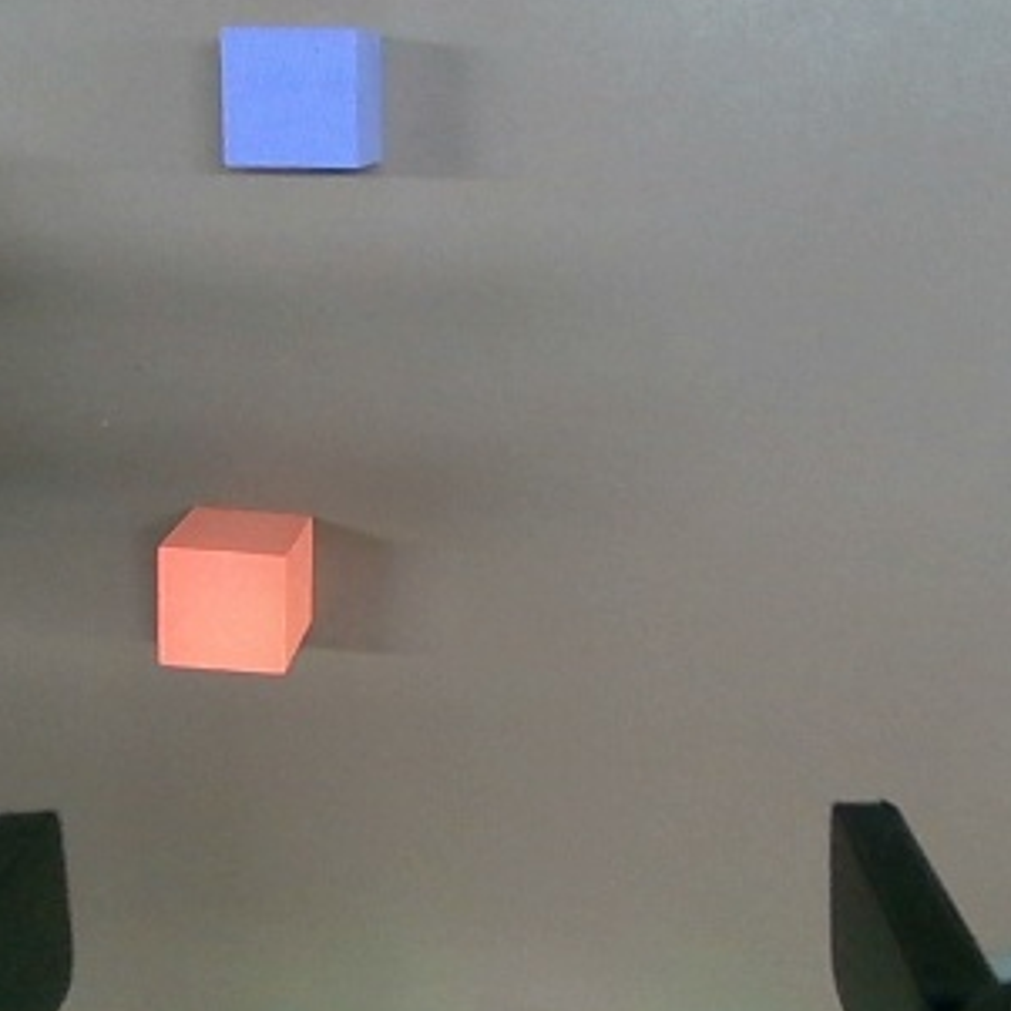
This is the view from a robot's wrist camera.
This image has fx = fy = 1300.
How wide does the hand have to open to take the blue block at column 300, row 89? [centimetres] Approx. 6.8 centimetres
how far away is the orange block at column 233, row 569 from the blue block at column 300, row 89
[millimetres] Approx. 226 millimetres
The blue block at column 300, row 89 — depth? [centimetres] Approx. 55.6 centimetres
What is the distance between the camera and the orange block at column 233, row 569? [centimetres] Approx. 61.3 centimetres
